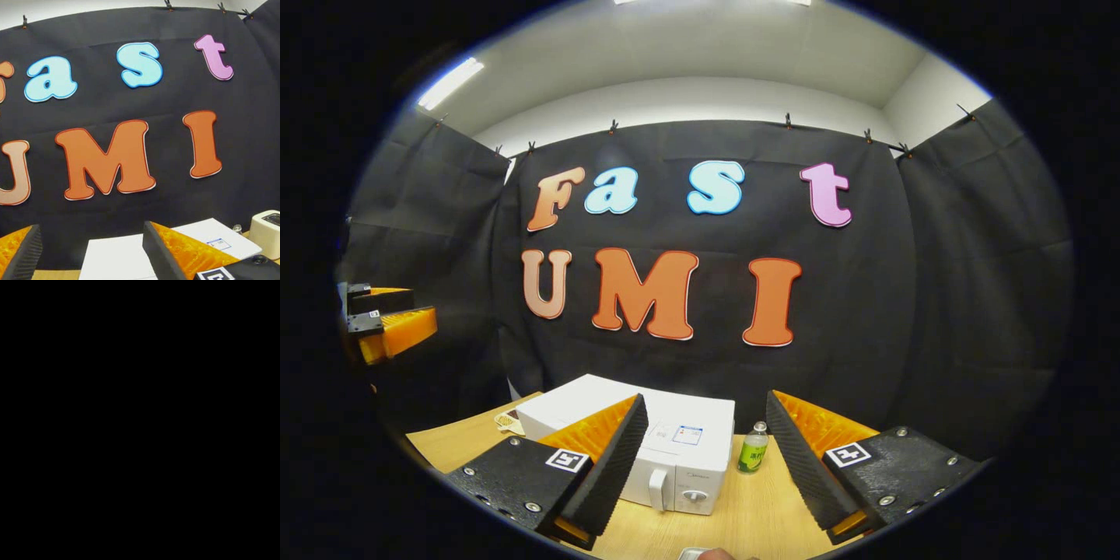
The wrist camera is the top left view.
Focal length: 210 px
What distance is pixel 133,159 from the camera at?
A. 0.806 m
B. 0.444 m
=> A. 0.806 m
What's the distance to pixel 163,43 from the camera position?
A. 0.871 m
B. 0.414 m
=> A. 0.871 m
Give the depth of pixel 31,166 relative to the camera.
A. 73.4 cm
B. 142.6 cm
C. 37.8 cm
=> A. 73.4 cm
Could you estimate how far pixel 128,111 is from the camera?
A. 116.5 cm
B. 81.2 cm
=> B. 81.2 cm
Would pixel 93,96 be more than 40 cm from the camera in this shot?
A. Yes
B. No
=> A. Yes
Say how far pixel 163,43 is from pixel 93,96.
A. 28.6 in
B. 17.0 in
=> B. 17.0 in
